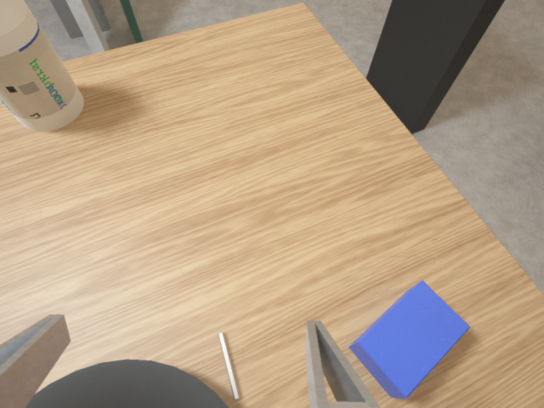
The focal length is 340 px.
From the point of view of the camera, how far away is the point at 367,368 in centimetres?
19.5

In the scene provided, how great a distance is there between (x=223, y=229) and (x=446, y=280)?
155 mm

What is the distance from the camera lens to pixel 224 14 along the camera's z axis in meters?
1.808

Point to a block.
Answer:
(409, 340)

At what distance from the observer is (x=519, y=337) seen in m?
0.209

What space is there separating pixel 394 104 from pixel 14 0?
1434 mm

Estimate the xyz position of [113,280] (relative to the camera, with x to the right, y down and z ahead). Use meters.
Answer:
(-0.103, 0.050, 0.219)

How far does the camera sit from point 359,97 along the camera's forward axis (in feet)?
0.999

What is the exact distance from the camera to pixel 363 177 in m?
0.263

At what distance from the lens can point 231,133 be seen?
280mm

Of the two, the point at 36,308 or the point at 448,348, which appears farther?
the point at 36,308

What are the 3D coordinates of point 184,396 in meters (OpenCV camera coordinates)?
(-0.046, 0.101, 0.178)

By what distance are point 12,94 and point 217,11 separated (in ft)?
6.058

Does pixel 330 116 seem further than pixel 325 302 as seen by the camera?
Yes

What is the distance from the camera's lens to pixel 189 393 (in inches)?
6.99

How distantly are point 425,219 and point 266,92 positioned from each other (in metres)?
0.172

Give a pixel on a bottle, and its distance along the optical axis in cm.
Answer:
(33, 73), 23.7 cm

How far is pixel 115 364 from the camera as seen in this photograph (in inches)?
7.17

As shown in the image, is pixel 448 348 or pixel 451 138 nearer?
pixel 448 348
